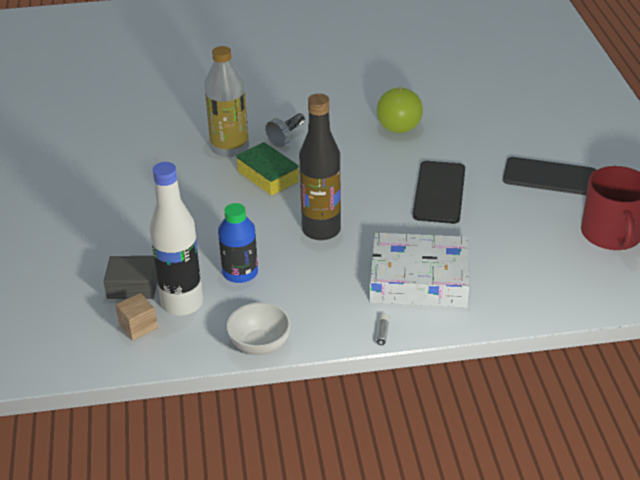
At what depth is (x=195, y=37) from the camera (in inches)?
83.51

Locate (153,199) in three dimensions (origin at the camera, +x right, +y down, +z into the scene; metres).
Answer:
(-0.264, -0.064, 1.723)

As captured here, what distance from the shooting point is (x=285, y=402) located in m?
2.334

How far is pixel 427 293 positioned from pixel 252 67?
0.711 meters

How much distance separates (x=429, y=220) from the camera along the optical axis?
1663 mm

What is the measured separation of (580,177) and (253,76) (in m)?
0.635

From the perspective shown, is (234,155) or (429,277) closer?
(429,277)

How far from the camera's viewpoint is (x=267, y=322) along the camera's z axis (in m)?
1.487

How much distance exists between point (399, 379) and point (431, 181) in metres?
0.759

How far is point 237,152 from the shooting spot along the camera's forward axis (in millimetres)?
1808

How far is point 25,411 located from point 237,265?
35.0 cm

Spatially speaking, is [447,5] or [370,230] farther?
[447,5]

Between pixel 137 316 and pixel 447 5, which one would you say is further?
pixel 447 5

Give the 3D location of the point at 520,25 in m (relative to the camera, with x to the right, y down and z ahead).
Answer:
(0.394, -0.421, 2.134)

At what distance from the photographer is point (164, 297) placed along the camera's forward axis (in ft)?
4.939

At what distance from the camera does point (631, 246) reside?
1.609 meters

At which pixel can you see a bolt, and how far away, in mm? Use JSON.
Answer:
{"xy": [283, 129], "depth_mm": 1797}

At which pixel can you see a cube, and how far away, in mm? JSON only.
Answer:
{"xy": [136, 316], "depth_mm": 1460}

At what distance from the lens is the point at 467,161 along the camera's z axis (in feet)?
5.862
